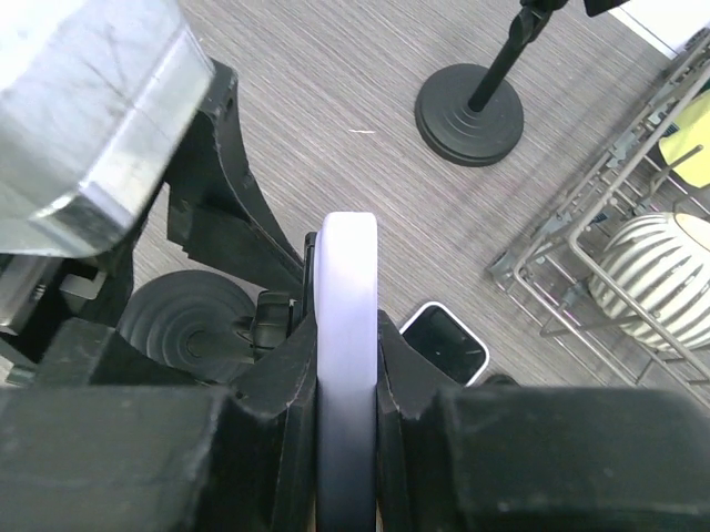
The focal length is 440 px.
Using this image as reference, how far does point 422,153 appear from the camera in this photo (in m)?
0.43

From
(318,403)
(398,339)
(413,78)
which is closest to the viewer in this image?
(318,403)

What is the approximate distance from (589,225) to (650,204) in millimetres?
54

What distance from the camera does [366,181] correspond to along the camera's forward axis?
41.2cm

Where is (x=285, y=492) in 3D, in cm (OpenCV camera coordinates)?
(-1.1, 3.4, 6.4)

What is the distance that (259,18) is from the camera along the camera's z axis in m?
0.44

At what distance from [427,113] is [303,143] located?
0.406 ft

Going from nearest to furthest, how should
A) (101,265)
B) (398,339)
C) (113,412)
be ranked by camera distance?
(113,412) → (398,339) → (101,265)

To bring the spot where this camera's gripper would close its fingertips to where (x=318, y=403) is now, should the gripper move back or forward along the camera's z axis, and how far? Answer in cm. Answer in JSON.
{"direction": "back", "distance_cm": 6.1}

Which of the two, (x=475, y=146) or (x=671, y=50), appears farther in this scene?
(x=671, y=50)

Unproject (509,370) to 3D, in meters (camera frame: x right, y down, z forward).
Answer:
(0.136, 0.093, 0.385)

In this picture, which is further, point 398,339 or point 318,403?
point 398,339

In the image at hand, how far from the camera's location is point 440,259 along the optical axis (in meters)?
0.40

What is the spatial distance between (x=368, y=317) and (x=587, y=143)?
45.5 centimetres

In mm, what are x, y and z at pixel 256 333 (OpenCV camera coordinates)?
(-37, 25, 161)

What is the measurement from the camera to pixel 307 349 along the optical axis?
0.10 m

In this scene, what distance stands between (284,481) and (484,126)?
1.371 ft

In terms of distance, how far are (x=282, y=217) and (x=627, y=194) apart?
0.33m

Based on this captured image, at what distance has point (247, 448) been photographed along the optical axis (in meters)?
0.05

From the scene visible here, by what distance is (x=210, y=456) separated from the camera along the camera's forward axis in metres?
0.04

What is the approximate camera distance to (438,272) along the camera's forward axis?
0.40 metres

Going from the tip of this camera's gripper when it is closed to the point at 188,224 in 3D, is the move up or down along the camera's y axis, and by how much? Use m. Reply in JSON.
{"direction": "up", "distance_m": 0.035}

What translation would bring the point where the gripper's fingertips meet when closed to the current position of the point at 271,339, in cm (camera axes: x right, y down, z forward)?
(-2.9, 0.9, 1.1)

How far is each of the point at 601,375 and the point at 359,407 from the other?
1.265 feet

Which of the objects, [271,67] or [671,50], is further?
[671,50]

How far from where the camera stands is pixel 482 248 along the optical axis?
41.0 cm

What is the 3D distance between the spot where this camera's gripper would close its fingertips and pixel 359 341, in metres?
0.06
